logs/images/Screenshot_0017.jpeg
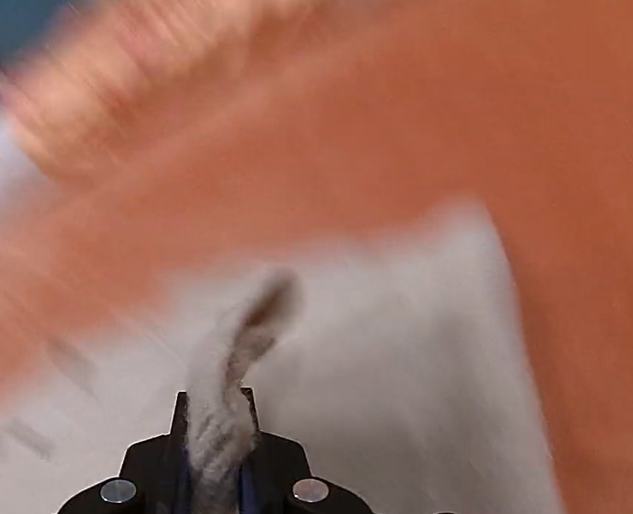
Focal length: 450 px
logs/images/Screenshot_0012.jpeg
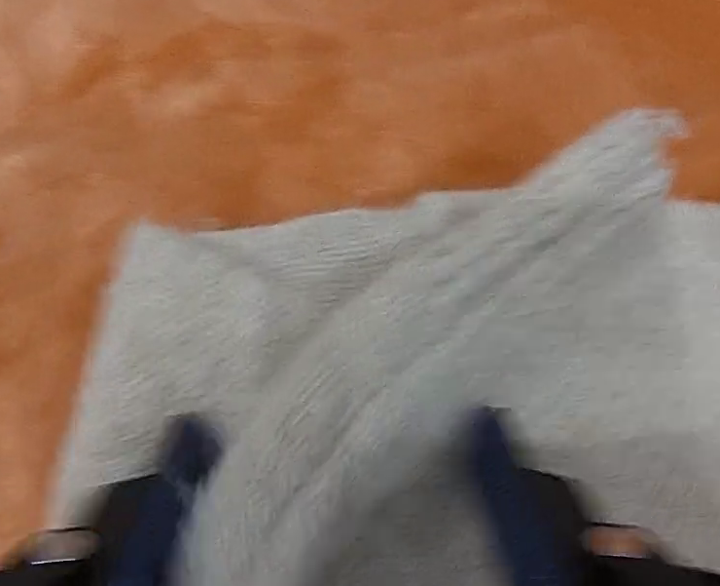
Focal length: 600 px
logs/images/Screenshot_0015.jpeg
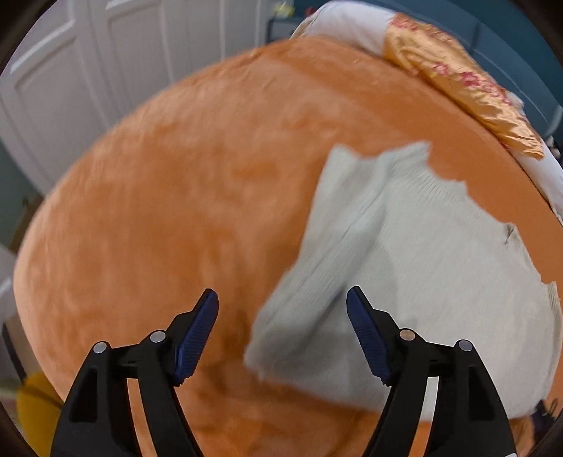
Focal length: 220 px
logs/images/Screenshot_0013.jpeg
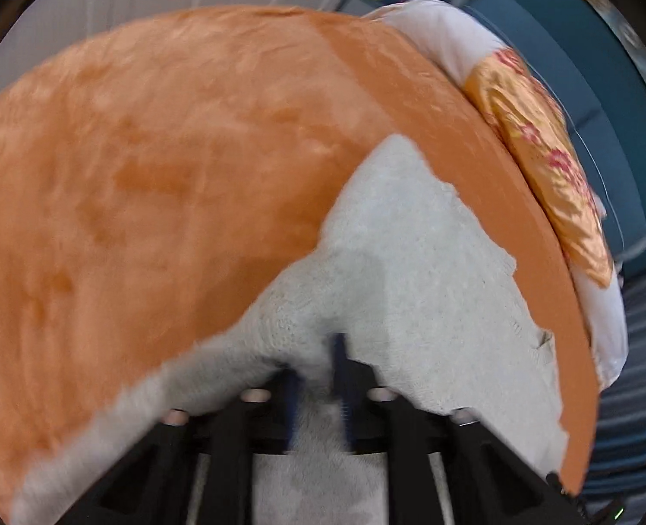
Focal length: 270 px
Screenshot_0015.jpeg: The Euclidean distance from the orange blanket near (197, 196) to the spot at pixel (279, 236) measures 0.084 m.
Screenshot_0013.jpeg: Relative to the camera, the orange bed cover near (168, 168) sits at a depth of 0.126 m.
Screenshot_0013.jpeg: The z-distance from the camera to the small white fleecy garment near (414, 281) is 0.163 m.
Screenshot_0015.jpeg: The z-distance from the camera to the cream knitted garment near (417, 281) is 0.153 m.
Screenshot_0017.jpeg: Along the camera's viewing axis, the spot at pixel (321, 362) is 0.235 m out.
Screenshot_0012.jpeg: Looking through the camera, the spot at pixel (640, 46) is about 0.204 m away.
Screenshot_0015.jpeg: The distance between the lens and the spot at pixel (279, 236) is 0.181 m.
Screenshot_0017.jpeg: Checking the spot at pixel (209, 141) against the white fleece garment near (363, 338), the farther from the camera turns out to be the spot at pixel (209, 141).
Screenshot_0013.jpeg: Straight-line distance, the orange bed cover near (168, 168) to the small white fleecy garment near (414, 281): 0.163 m.
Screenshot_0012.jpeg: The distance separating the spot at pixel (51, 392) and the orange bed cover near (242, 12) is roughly 0.140 m.
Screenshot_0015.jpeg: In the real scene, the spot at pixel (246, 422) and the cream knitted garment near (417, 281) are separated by 0.171 m, point to point.
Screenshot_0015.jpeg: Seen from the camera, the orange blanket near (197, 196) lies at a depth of 0.190 m.
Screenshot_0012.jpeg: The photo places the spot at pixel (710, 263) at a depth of 0.151 m.
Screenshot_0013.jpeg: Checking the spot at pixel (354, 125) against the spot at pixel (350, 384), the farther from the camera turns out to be the spot at pixel (354, 125).
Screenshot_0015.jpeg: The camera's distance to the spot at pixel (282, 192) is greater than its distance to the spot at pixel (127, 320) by 0.078 m.
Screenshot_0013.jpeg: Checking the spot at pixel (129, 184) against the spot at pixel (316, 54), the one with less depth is the spot at pixel (129, 184).
